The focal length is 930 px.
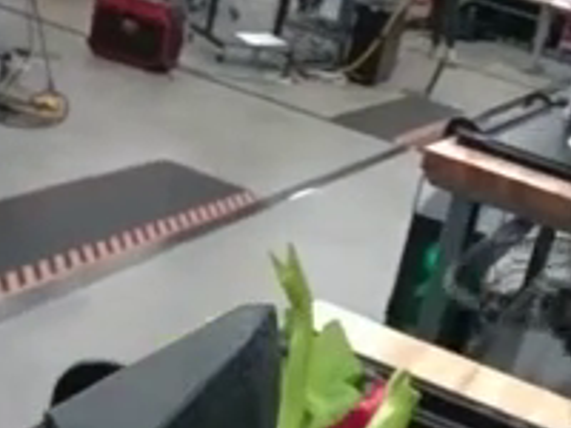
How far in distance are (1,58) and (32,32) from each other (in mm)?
800

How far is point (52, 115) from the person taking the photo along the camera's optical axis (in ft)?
14.795

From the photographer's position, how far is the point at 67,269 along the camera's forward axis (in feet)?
10.148

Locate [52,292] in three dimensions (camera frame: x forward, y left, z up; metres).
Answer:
(2.953, 0.676, -0.233)

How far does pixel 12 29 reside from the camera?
5.506m

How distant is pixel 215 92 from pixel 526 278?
3.255 m

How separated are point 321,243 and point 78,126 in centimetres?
146.3

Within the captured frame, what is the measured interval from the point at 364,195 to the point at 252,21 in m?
2.150

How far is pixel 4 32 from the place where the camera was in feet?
17.829

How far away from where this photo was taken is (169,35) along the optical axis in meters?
5.584

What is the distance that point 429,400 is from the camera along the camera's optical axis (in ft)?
2.740

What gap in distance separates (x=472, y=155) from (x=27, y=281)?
1615 mm

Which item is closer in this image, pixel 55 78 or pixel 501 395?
pixel 501 395

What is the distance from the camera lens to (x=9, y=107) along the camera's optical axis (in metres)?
4.484

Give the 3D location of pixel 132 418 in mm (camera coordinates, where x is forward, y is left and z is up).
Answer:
(79, 12, -16)

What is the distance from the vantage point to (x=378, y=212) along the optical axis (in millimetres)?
4104

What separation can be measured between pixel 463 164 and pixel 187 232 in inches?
73.69

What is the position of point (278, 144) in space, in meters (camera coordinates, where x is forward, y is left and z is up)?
(4.756, 0.016, 0.355)

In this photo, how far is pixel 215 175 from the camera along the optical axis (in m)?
4.196
